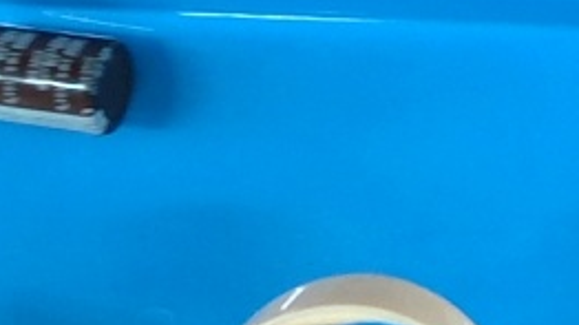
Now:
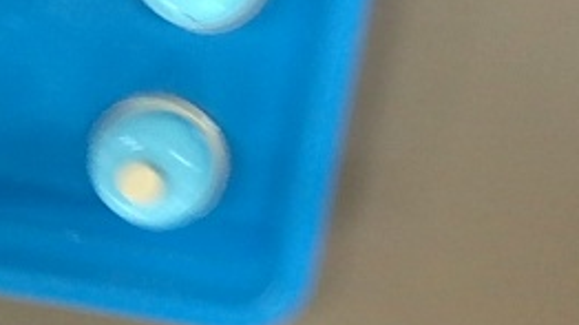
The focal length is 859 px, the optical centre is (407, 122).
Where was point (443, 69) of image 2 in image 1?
out of view
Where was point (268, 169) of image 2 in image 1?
out of view
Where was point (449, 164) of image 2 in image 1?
out of view
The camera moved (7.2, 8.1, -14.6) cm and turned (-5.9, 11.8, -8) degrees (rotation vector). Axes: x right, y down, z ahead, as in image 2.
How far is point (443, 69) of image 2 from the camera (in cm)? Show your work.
Match in image 1: out of view, so can't triangulate
Estimated depth ~ 43.9 cm
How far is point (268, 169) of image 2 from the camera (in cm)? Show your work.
Match in image 1: out of view, so can't triangulate
Estimated depth ~ 44.9 cm
